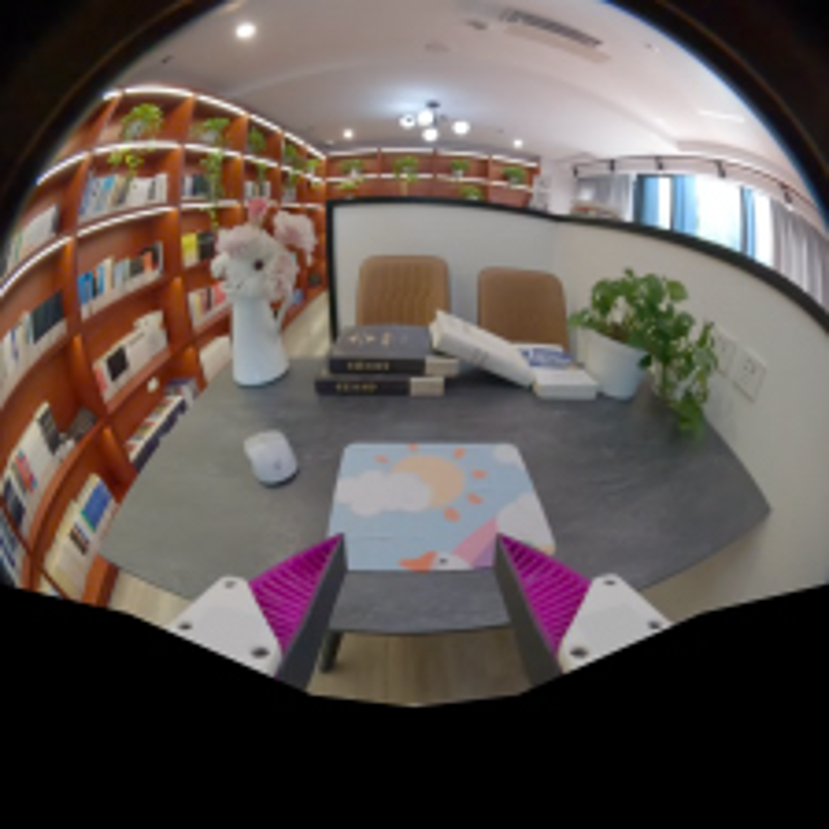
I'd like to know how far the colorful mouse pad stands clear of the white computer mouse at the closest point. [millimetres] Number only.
63
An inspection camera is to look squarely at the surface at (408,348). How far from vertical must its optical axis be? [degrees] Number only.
3
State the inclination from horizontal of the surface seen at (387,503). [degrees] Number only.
0
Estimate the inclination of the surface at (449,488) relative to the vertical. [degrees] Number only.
89
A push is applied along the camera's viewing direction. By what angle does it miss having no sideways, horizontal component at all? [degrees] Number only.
56
